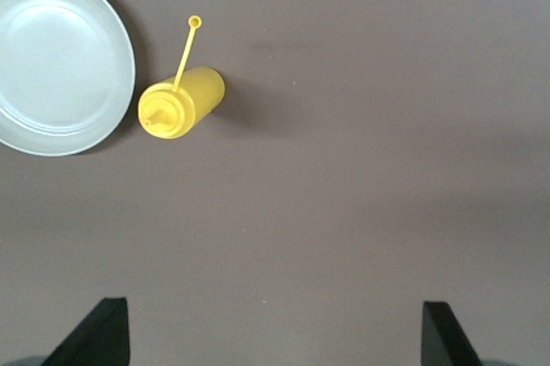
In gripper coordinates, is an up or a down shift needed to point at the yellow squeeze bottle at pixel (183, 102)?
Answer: Move up.
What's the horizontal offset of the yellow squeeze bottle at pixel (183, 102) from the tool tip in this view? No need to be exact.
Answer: About 9cm to the left.
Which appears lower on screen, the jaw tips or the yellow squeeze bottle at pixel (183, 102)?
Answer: In the image, the jaw tips appear lower than the yellow squeeze bottle at pixel (183, 102).
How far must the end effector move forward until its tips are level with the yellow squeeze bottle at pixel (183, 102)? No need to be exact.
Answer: That'd be 25cm.
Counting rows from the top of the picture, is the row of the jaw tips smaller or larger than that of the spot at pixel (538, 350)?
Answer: The row number is smaller for the jaw tips.
